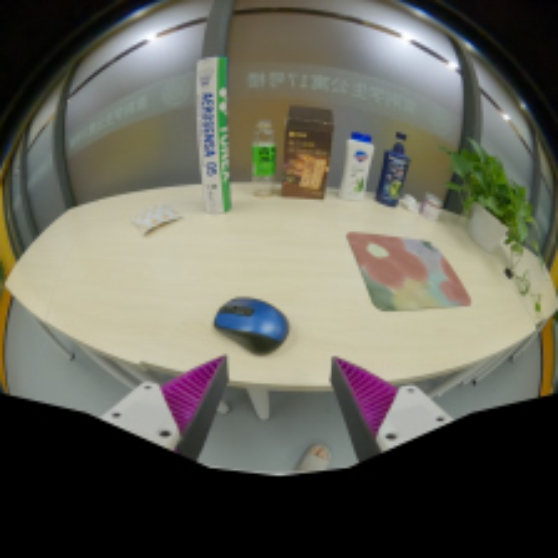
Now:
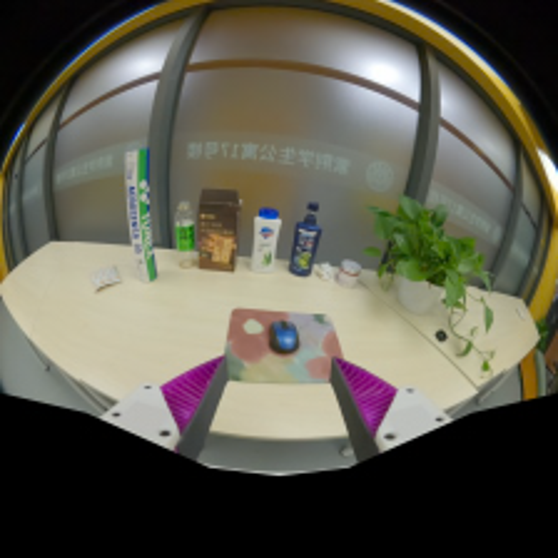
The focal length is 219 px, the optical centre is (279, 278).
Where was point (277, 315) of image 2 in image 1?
[392, 240]
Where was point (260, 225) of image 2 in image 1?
[354, 148]
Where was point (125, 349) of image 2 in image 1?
[219, 295]
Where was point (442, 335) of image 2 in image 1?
[509, 272]
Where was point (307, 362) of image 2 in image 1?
[439, 285]
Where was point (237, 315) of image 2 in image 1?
[355, 239]
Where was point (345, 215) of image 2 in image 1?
[414, 152]
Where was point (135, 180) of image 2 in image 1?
[214, 86]
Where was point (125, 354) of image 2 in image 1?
[222, 302]
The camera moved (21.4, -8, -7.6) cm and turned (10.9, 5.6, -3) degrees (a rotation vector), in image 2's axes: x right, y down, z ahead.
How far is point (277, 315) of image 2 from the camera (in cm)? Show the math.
Same point in image 1: (392, 240)
Lens distortion: too large to triangulate
Depth ≈ 54.2 cm
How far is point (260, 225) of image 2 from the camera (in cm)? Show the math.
Same point in image 1: (354, 148)
Lens distortion: too large to triangulate
Depth ≈ 61.1 cm
